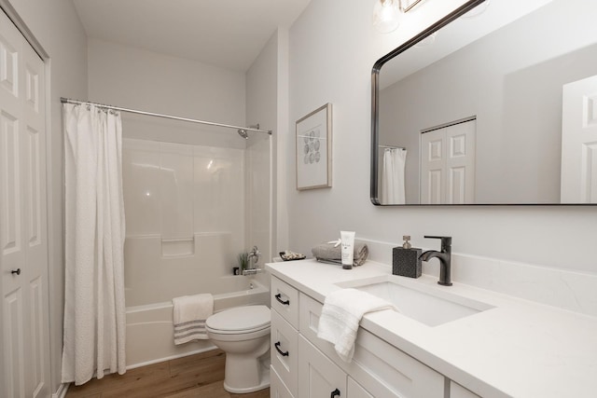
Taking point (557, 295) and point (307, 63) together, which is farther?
point (307, 63)

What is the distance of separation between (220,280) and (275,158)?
4.50 feet

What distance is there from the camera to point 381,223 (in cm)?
136

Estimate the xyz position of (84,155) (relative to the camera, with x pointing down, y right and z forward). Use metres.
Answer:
(-0.29, -1.42, 1.84)

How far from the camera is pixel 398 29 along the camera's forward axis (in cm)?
128

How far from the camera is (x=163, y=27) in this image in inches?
90.6

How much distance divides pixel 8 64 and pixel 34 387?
1.53m

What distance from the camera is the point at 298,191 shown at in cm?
212

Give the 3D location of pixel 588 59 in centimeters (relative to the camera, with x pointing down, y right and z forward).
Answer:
(-37, 77, 73)

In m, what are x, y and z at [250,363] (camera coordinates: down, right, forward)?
(1.05, -0.31, 1.78)

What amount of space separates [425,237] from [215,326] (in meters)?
1.37

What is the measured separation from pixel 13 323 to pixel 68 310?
2.05ft

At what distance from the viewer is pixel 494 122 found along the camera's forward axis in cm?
93

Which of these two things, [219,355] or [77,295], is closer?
[77,295]

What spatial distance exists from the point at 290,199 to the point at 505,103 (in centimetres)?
158

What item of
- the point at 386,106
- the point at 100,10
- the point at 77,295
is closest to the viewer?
the point at 386,106

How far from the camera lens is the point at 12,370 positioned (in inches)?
46.6

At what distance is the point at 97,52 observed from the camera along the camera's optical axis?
8.20 ft

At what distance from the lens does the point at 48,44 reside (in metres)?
1.53

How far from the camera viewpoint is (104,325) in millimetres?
1888

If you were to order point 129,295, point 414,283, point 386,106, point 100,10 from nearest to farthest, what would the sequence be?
point 414,283 < point 386,106 < point 100,10 < point 129,295

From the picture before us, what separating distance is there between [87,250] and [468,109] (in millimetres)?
2219

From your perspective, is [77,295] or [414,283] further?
[77,295]
